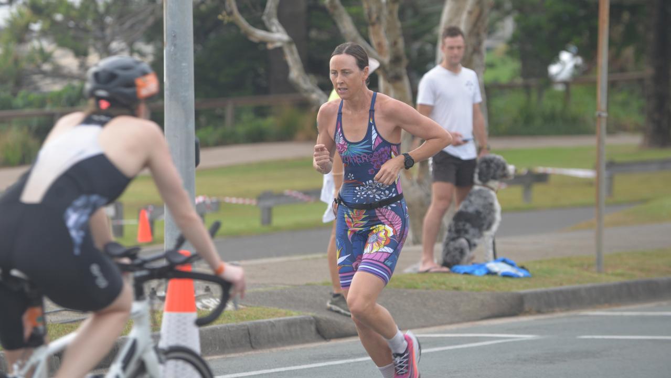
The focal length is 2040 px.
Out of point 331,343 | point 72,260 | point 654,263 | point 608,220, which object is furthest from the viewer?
point 608,220

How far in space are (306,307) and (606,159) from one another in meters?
31.6

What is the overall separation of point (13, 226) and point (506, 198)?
38.1m

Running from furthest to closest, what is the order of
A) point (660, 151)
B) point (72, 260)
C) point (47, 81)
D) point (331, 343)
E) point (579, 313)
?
point (47, 81), point (660, 151), point (579, 313), point (331, 343), point (72, 260)

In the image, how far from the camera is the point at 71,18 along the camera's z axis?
2511 inches

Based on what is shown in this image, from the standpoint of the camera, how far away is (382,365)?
38.5 feet

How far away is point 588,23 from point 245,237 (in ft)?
103

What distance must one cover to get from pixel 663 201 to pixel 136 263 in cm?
3029

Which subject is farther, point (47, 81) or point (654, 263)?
point (47, 81)

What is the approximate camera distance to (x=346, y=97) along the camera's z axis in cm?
1185

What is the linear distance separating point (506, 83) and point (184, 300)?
61050 mm

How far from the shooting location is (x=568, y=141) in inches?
2534

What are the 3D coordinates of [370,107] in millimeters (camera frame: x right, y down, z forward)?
(203, -479, 11969)

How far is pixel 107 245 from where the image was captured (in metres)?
8.04

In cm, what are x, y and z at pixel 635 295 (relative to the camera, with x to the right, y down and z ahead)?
(312, 111, 2122)

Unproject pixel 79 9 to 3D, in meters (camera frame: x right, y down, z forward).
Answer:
(-7.96, -5.57, 63.37)

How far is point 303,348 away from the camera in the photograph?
52.2ft

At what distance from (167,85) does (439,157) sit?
428cm

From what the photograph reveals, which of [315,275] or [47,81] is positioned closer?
[315,275]

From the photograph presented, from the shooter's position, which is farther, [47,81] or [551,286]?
[47,81]

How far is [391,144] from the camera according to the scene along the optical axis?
1193 cm

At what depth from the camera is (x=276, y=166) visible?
5619cm

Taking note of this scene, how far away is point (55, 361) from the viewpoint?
1333 centimetres
